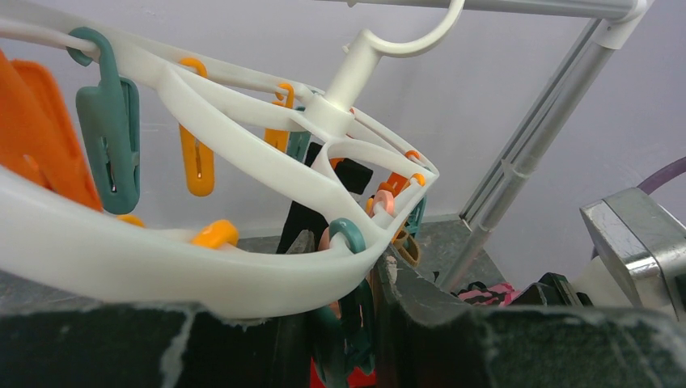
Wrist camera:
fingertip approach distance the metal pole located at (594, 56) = 8 inches
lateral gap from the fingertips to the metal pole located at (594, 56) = 9 inches to the right
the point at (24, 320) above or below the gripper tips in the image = below
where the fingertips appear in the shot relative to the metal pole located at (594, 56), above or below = below
